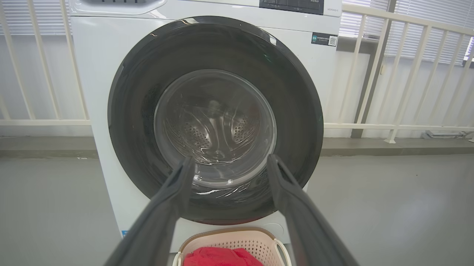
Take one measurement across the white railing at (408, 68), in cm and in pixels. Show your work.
Actual size: about 88.9 cm
Endpoints: (398, 132), (416, 18)
Size in the image = sqrt((416 - 398)^2 + (132 - 18)^2) = 115 px
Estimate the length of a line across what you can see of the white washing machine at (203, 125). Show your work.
Actual size: about 56.1 cm
Endpoints: (92, 125), (322, 125)
Size in the image = 322 - 92 = 230 px
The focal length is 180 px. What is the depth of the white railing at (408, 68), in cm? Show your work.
Depth = focal length * actual size / size in the image = 180 * 88.9 / 115 = 139.1 cm
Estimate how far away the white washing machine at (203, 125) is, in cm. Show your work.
Depth = focal length * actual size / size in the image = 180 * 56.1 / 230 = 43.9 cm
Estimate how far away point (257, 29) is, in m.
0.35
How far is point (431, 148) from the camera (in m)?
1.49
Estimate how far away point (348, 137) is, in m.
1.65
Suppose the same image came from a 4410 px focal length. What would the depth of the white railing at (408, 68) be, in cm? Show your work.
Depth = focal length * actual size / size in the image = 4410 * 88.9 / 115 = 3409.1 cm
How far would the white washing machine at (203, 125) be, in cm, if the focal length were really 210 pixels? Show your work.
Depth = focal length * actual size / size in the image = 210 * 56.1 / 230 = 51.2 cm
